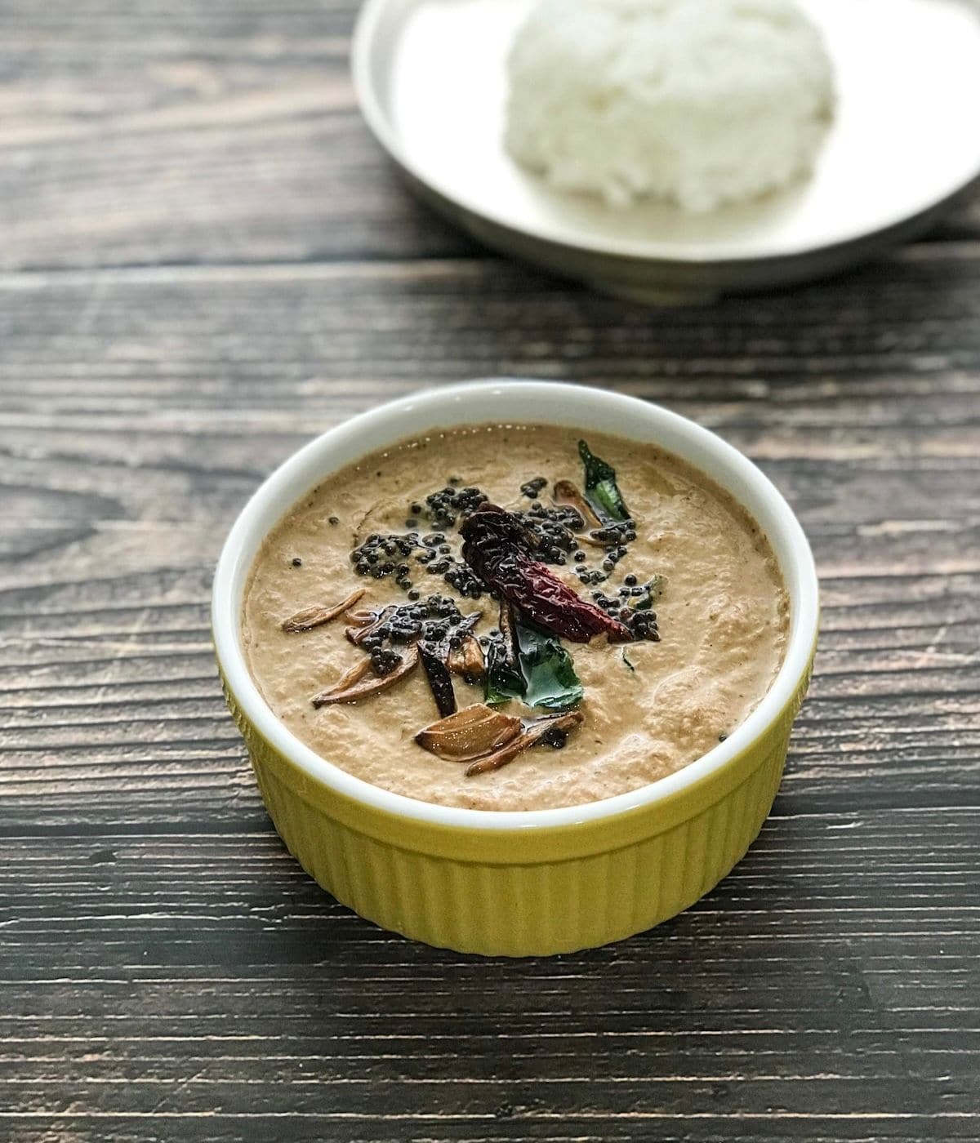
To grasp the yellow ramekin, what opening width is needed in centimeters? Just the number. 8.8
How much jaw opening does the fried curry leaf at (533, 672) require in centimeters? Just the number. 1.5
How long is the creamy chutney please in centimeters? Just the number. 8.7
